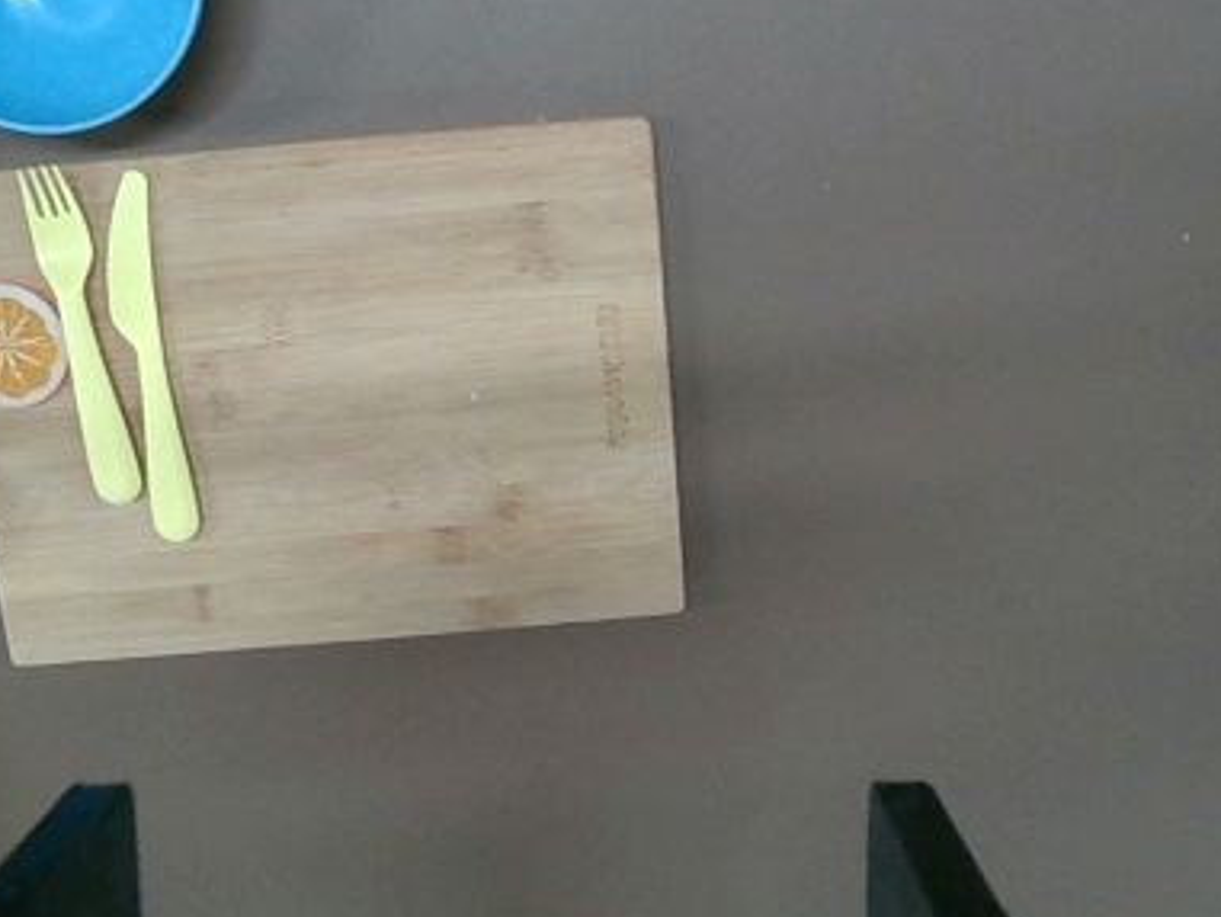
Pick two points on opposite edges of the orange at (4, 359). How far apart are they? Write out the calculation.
Actual size ≈ 5.6 cm
Edges: (4, 283), (4, 405)
Size in the image = 405 − 283 = 122 px
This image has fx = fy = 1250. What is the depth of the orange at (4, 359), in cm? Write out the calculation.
Distance from the camera = focal length × actual size / size in the image = 1250 × 5.6 / 122 = 57.4 cm
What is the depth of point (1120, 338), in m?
0.598
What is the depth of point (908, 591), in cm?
61.8
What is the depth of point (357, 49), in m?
0.565
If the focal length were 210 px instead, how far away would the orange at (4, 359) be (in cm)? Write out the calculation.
Distance from the camera = focal length × actual size / size in the image = 210 × 5.6 / 122 = 9.6 cm
